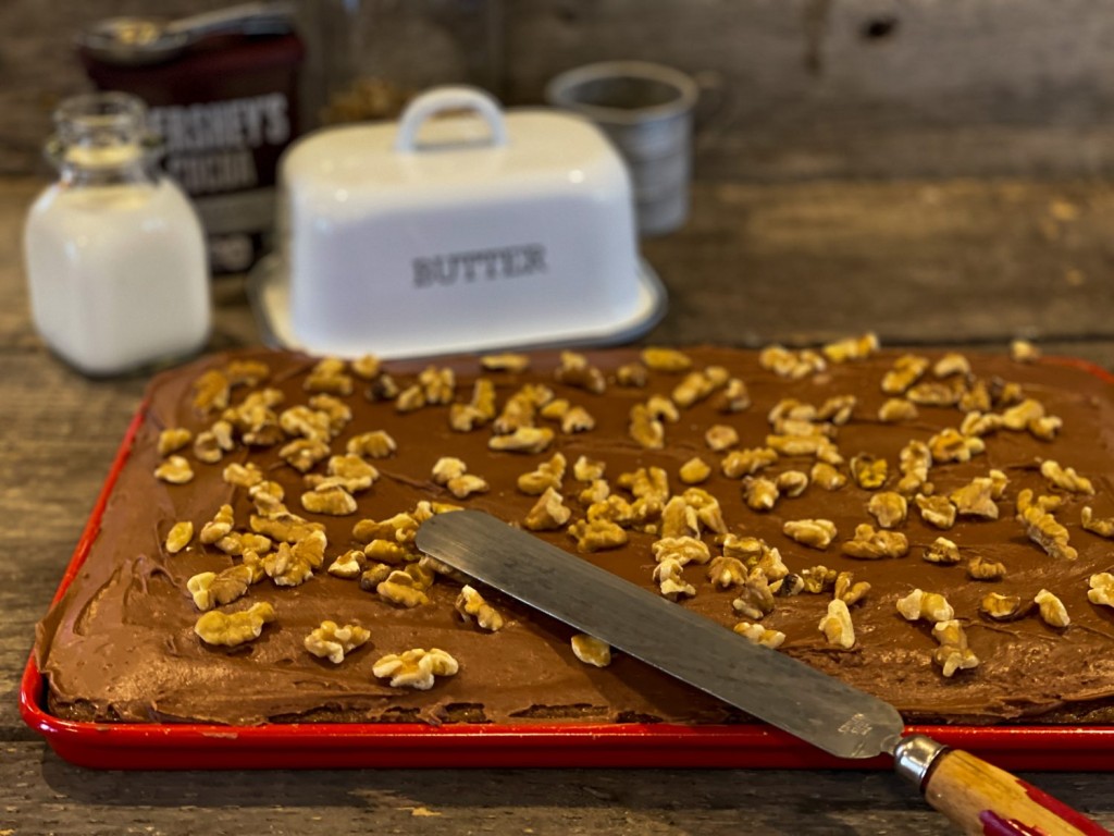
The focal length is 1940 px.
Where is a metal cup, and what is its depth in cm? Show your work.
Position in the image: (640, 128)
Edges: (604, 61), (687, 218)
Span in the image = sqrt((687 - 604)**2 + (218 - 61)**2) = 178 px
Physical span ~ 9.4 cm
Depth = focal length * physical span / span in the image = 1940 * 9.4 / 178 = 102.4 cm
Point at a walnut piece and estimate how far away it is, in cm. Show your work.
Position in the image: (416, 667)
Edges: (371, 671), (458, 664)
Span in the image = sqrt((458 - 371)**2 + (671 - 664)**2) = 87 px
Physical span ~ 3.1 cm
Depth = focal length * physical span / span in the image = 1940 * 3.1 / 87 = 69.1 cm
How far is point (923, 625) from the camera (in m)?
0.698
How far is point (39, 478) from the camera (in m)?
0.822
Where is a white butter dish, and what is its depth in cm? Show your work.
Position in the image: (457, 234)
Edges: (283, 241), (634, 228)
Span in the image = sqrt((634 - 283)**2 + (241 - 228)**2) = 351 px
Physical span ~ 16.0 cm
Depth = focal length * physical span / span in the image = 1940 * 16.0 / 351 = 88.4 cm
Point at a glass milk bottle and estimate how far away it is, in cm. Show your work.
Position in the image: (114, 246)
Edges: (90, 95), (133, 369)
Span in the image = sqrt((133 - 90)**2 + (369 - 95)**2) = 277 px
Physical span ~ 12.5 cm
Depth = focal length * physical span / span in the image = 1940 * 12.5 / 277 = 87.5 cm
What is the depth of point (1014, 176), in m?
1.106
